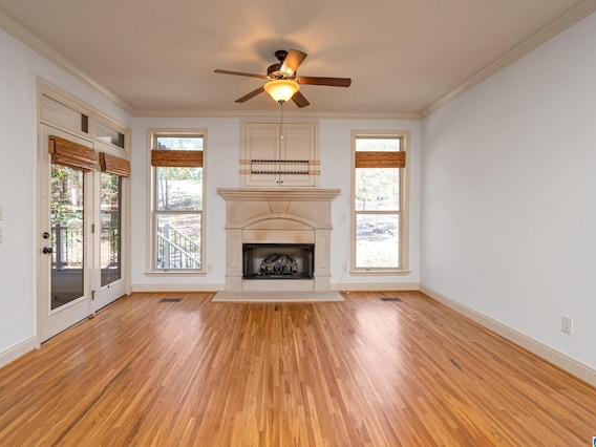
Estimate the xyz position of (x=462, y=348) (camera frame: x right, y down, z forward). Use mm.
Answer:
(1557, 1195, 3060)

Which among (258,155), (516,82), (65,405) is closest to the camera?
(65,405)

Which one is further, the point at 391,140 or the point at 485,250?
the point at 391,140

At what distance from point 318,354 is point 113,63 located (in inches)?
147

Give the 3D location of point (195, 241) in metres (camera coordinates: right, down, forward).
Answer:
(-1.72, 0.31, 5.16)

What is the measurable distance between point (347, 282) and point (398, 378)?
2.80 meters

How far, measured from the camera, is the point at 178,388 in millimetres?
2226

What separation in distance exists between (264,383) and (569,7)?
377 cm

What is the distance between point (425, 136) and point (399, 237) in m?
1.70

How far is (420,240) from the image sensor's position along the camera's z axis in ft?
17.6

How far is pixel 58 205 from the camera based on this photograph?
3.23m

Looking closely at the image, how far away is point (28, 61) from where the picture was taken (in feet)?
9.12

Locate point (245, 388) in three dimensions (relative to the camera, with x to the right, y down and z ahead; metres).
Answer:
(-0.39, 1.20, 2.25)

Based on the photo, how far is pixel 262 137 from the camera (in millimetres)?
5130

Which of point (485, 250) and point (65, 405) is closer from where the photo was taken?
point (65, 405)

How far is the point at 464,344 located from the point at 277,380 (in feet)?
6.42

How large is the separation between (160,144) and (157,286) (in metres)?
2.36

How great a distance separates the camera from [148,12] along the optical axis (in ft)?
8.26

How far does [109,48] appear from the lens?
3064mm

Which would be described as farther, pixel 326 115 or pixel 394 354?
pixel 326 115

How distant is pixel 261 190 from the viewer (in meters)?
4.96

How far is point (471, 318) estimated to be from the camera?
393 cm

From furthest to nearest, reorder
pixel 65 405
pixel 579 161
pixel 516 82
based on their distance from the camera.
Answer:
pixel 516 82, pixel 579 161, pixel 65 405
